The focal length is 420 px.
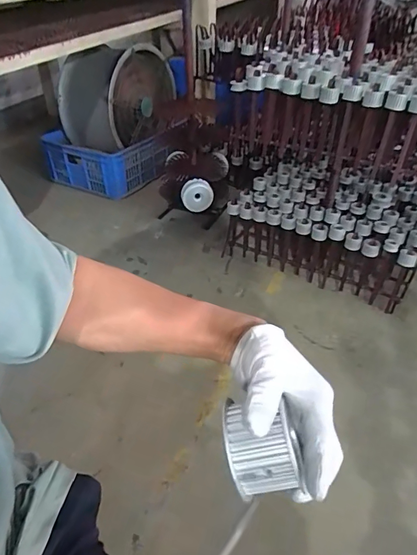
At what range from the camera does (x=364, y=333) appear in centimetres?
103.7

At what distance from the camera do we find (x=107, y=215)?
150.3 centimetres

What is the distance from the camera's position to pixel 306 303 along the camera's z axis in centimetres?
112.9

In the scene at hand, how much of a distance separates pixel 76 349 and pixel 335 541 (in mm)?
668

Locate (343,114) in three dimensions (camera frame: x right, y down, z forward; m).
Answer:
(0.298, -0.362, 0.952)

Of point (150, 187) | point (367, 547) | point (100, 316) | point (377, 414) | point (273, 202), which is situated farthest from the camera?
point (150, 187)

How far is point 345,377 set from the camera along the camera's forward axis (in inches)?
37.53

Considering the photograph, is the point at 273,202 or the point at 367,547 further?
the point at 273,202

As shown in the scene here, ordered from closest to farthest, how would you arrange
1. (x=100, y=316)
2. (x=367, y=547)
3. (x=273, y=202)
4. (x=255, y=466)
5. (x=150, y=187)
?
1. (x=255, y=466)
2. (x=100, y=316)
3. (x=367, y=547)
4. (x=273, y=202)
5. (x=150, y=187)

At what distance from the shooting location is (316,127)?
1.007m

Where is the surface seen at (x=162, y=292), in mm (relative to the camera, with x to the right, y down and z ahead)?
(-47, 15, 421)

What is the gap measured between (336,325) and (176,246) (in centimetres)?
55.9

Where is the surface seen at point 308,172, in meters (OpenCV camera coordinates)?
(0.315, -0.336, 1.361)

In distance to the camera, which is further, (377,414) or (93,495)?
(377,414)

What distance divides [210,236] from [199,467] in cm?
79.6

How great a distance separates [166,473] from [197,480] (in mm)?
60

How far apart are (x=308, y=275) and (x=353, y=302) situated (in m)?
0.145

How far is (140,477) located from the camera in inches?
29.87

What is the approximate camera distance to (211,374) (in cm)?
94.6

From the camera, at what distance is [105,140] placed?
161.3 cm

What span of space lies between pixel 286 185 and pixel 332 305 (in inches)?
15.55

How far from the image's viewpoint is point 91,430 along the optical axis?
2.723ft
